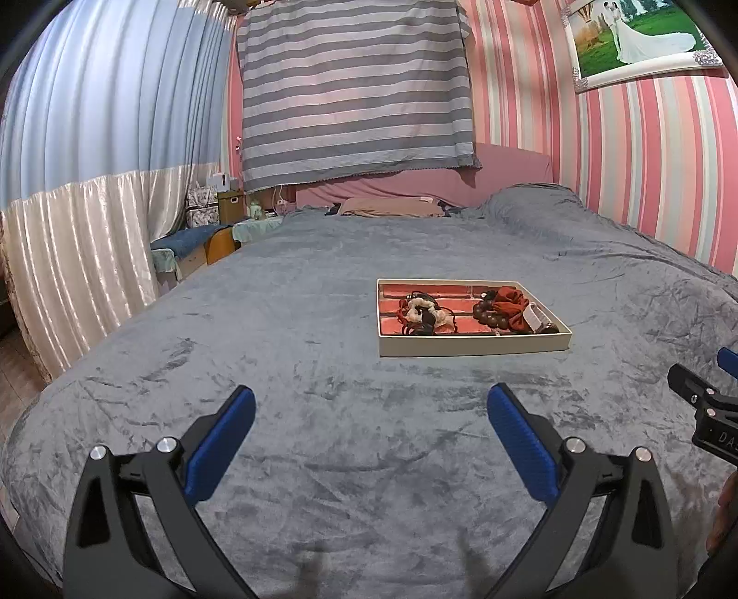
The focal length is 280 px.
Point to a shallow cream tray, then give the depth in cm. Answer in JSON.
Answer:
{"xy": [475, 345], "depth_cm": 39.9}

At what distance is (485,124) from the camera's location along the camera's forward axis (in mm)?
1772

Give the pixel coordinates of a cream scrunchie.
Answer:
[421,311]

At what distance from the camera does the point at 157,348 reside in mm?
412

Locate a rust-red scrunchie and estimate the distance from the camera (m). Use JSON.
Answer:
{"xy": [509, 302], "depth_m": 0.495}

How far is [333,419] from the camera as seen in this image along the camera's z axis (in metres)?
0.303

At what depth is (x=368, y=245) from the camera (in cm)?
102.4

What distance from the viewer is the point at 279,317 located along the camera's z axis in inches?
20.95

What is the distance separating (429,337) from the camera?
39.8cm

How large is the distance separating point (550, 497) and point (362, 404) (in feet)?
0.946

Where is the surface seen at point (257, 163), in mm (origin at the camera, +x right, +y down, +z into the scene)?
(-870, -1079, 1895)

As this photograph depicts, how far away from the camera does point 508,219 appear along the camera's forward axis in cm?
139.8

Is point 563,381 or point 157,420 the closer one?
point 157,420

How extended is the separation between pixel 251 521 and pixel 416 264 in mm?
744

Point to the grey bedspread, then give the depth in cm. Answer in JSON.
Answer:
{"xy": [323, 437], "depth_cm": 27.9}

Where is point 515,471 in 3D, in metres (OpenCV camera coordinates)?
(0.146, 0.169, 0.221)

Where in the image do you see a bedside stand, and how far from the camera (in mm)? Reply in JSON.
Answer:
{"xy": [217, 239], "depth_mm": 1826}

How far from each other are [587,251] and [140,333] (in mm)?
1289

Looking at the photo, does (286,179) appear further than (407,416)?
Yes

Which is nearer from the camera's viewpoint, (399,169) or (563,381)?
(563,381)

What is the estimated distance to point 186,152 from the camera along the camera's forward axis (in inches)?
62.87

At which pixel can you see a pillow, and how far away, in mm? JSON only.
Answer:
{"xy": [392, 206], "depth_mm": 1758}

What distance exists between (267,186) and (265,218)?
25.6 cm
